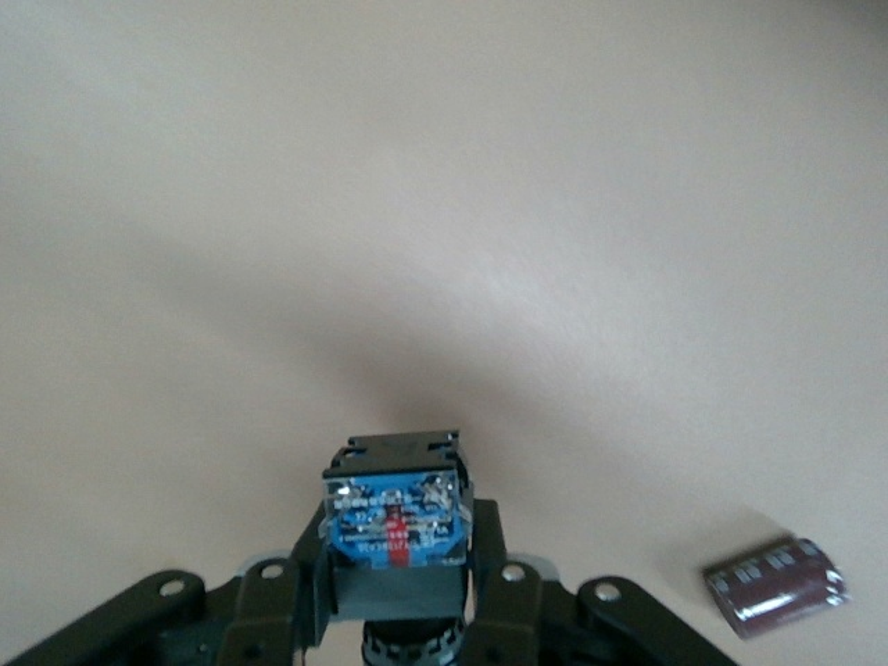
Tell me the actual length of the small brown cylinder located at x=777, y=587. 5.5 centimeters.
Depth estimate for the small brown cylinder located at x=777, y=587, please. The depth is 24.4 centimeters.
